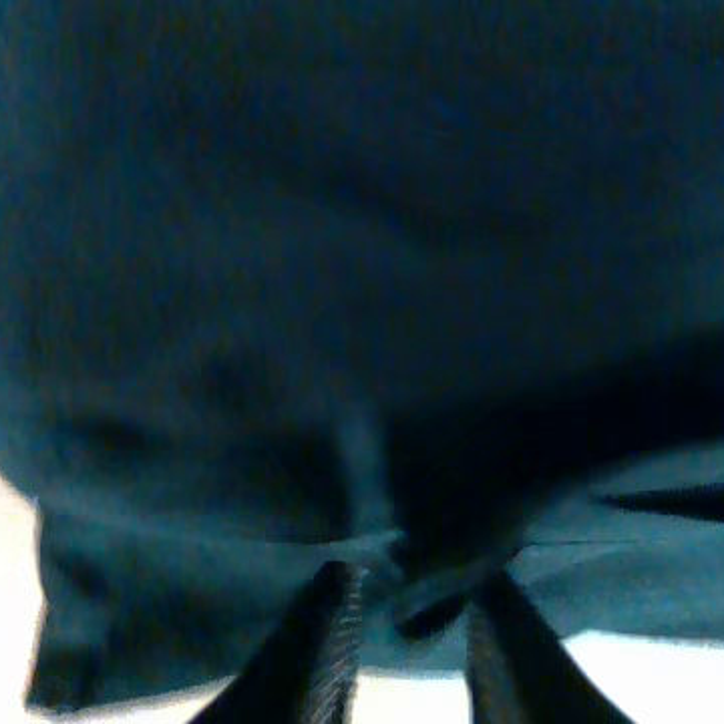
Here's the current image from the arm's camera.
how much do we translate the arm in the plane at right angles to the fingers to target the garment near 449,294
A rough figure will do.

That's 8 mm to the right and 39 mm up.

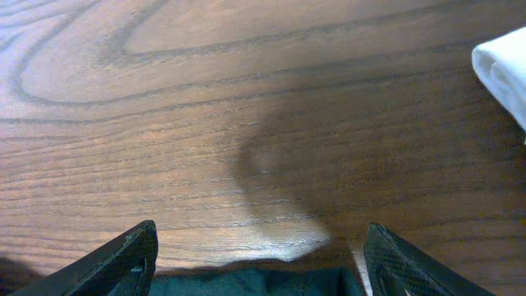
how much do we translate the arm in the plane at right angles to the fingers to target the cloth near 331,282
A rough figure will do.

That's 30 mm to the right and 28 mm down.

